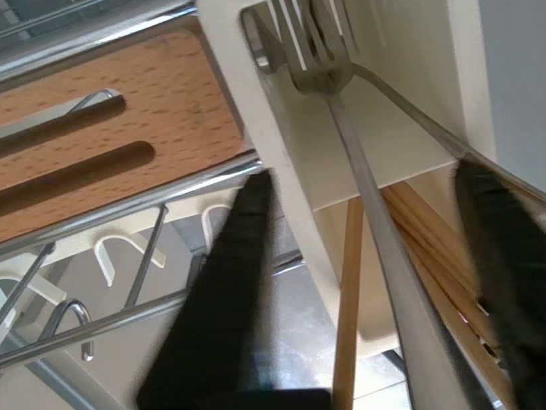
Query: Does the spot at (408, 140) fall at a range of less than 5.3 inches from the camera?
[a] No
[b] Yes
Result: a
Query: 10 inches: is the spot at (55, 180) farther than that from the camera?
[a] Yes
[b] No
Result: b
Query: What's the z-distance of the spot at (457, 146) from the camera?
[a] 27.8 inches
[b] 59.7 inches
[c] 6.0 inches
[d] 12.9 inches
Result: c
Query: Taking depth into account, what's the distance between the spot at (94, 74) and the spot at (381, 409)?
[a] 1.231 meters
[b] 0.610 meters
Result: a
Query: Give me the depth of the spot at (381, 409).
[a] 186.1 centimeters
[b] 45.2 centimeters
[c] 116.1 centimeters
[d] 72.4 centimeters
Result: c
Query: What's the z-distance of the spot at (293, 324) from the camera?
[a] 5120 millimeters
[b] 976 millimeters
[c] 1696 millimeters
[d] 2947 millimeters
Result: b
